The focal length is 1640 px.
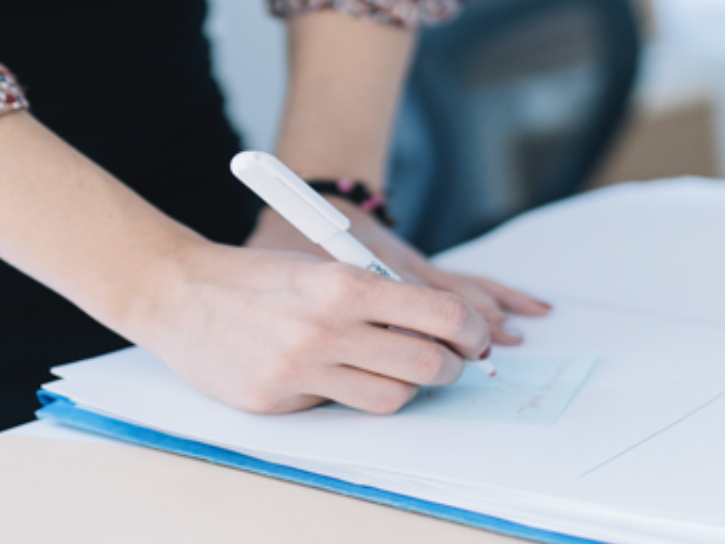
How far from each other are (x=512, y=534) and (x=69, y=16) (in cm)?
55

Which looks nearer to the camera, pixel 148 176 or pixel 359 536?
pixel 359 536

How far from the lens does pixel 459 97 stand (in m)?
1.83

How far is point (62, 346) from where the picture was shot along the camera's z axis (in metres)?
1.04

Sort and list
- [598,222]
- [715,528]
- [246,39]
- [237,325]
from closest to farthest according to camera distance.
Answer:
[715,528]
[237,325]
[598,222]
[246,39]

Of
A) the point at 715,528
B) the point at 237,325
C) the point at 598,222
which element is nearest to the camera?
the point at 715,528

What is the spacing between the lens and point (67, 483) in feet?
2.01

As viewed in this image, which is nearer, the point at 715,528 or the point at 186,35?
the point at 715,528

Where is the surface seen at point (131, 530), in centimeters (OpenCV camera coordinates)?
(-8, 9, 57)

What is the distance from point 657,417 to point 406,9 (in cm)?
50

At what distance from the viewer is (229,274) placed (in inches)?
28.4

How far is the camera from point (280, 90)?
6.32 feet

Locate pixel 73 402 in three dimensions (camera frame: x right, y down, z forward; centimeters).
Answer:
(-12, 6, 70)

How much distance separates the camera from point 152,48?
3.54 ft

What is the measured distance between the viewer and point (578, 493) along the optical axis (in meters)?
0.58

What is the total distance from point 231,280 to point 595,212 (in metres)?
0.35

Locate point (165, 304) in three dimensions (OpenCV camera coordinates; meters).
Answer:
(-0.09, 0.01, 0.73)

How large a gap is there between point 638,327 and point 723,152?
213 centimetres

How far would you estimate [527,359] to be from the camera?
0.74m

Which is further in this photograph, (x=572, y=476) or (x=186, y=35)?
(x=186, y=35)

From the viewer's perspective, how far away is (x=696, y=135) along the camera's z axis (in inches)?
102

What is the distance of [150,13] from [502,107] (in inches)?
36.2

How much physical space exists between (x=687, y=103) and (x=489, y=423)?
1.98m
